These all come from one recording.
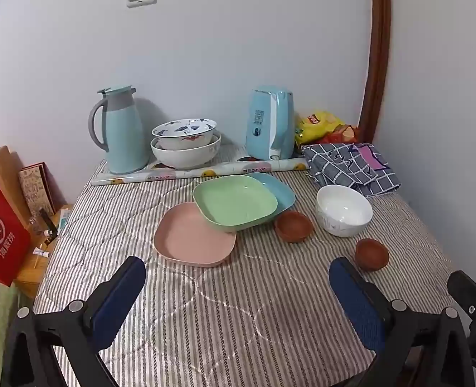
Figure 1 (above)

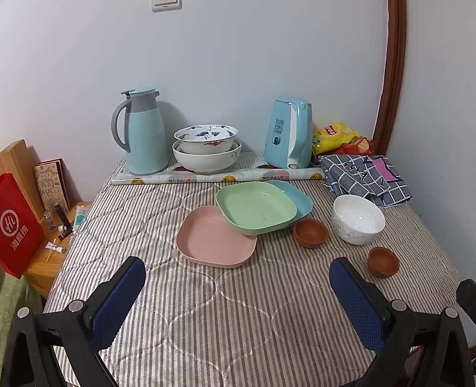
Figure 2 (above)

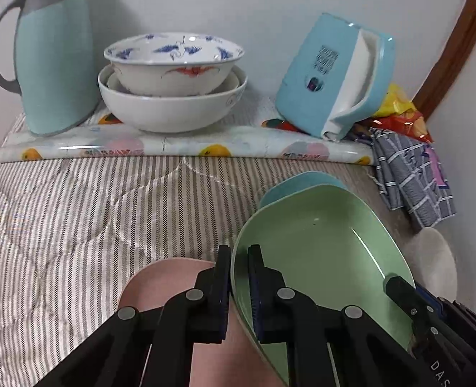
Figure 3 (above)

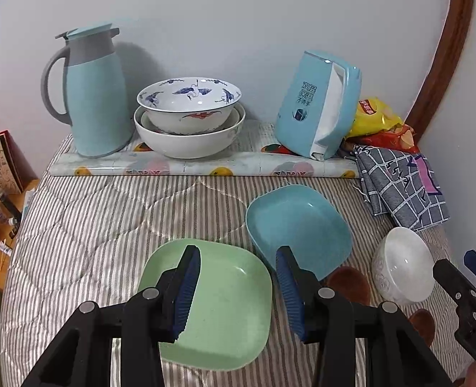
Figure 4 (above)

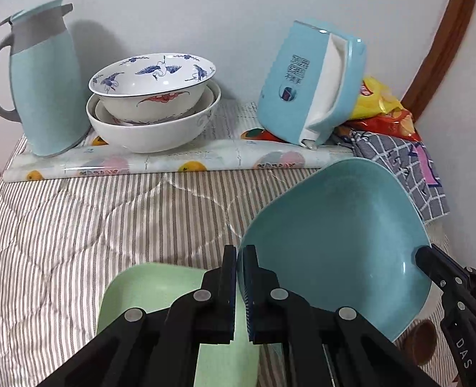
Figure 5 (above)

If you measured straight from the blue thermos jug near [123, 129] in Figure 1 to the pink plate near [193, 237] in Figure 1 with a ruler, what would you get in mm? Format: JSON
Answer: {"answer_mm": 346}
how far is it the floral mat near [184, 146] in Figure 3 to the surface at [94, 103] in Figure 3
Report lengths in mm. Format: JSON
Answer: {"answer_mm": 177}
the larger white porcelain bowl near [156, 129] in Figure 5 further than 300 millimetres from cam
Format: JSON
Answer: {"answer": false}
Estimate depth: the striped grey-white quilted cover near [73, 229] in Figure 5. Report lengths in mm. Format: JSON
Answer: {"answer_mm": 208}
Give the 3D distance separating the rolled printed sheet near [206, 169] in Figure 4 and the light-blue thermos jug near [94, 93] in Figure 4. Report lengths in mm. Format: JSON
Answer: {"answer_mm": 229}
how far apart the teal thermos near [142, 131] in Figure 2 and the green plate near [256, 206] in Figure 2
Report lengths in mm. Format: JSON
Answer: {"answer_mm": 355}
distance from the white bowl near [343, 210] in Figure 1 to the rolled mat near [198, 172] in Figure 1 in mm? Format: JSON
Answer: {"answer_mm": 354}
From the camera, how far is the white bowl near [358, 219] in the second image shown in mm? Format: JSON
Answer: {"answer_mm": 432}
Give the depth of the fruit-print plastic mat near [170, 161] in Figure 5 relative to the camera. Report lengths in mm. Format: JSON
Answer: {"answer_mm": 270}
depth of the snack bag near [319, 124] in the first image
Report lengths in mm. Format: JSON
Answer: {"answer_mm": 641}
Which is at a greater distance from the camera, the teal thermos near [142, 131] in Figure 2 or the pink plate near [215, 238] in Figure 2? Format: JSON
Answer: {"answer": "teal thermos"}
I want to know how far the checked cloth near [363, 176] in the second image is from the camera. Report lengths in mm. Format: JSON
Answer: {"answer_mm": 551}
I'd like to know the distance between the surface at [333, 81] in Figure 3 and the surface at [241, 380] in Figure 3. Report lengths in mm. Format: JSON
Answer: {"answer_mm": 358}
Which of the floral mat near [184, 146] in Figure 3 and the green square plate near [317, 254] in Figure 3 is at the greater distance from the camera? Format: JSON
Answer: {"answer": "floral mat"}
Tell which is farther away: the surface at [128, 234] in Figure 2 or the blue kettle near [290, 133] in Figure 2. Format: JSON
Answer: {"answer": "blue kettle near [290, 133] in Figure 2"}
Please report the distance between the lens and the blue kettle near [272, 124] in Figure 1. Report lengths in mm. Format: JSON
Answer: {"answer_mm": 549}
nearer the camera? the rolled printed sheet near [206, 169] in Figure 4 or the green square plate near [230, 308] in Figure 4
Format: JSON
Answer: {"answer": "green square plate"}
